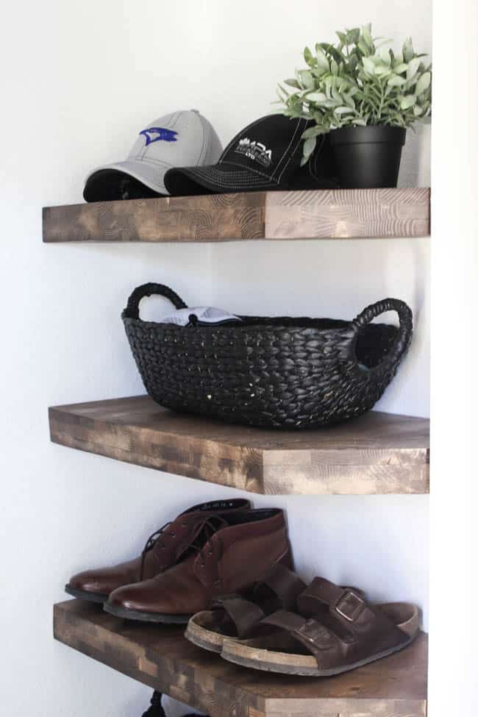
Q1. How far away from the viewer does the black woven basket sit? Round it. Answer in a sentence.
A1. The scene depth at the black woven basket is 1.7 m.

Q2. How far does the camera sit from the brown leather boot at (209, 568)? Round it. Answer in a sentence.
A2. The camera is separated from the brown leather boot at (209, 568) by 1.9 m.

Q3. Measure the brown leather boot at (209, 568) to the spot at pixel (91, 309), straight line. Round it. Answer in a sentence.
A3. The estimated distance from the spot at pixel (91, 309) to the brown leather boot at (209, 568) is 0.4 m.

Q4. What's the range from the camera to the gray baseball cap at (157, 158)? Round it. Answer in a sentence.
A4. The gray baseball cap at (157, 158) sits 1.9 m from the camera.

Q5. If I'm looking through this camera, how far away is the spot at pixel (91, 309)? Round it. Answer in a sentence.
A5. The spot at pixel (91, 309) sits 2.0 m from the camera.

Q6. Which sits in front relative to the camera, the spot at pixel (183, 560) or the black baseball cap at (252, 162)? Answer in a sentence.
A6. When the spot at pixel (183, 560) and the black baseball cap at (252, 162) are compared by distance to the camera, the closer is the black baseball cap at (252, 162).

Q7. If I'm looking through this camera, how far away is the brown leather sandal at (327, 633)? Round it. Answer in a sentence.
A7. Judging by eye, the brown leather sandal at (327, 633) is 1.7 m from the camera.

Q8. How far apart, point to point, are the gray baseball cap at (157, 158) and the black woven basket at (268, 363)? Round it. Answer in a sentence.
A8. The distance from the gray baseball cap at (157, 158) to the black woven basket at (268, 363) is 0.4 m.

